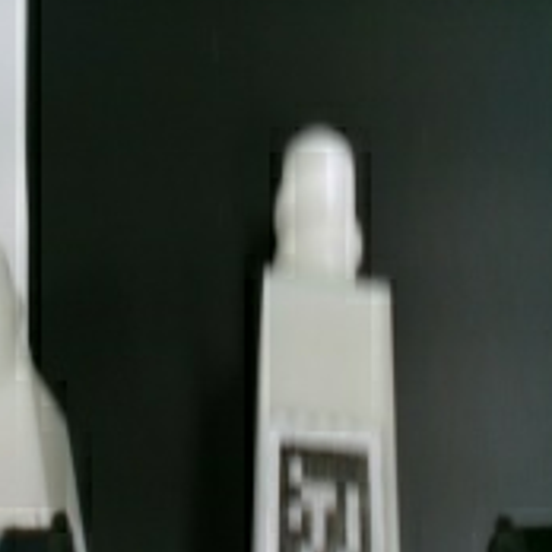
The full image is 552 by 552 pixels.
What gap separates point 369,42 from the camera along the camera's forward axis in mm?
177

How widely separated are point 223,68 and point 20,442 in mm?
96

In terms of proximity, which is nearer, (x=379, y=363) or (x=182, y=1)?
(x=379, y=363)

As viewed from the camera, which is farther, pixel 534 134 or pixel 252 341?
pixel 534 134

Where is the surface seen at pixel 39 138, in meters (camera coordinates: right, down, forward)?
(-0.075, -0.025, 0.158)

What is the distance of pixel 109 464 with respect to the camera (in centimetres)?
13.5

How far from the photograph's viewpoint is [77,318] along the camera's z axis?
14.4cm

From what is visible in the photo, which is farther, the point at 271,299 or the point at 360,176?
the point at 360,176

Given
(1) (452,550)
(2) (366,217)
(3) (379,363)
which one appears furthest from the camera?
(2) (366,217)

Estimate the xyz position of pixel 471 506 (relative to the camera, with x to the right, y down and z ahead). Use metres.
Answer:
(0.054, 0.036, 0.141)

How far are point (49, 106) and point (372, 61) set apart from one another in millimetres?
108

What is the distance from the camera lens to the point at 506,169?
0.170m

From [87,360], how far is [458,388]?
0.354ft

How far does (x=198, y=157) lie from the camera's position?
161 millimetres

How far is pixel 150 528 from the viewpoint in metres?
0.132

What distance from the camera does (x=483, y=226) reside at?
16.4 cm

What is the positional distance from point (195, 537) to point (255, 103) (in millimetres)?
82

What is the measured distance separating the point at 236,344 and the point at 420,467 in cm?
5.6

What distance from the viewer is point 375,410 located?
112 mm

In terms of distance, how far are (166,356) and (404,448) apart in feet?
0.228

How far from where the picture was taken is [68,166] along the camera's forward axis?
0.512 ft

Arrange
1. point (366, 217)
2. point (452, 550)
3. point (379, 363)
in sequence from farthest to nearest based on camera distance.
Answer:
point (366, 217) → point (452, 550) → point (379, 363)

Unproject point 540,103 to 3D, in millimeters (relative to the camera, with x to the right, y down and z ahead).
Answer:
(90, -33, 177)
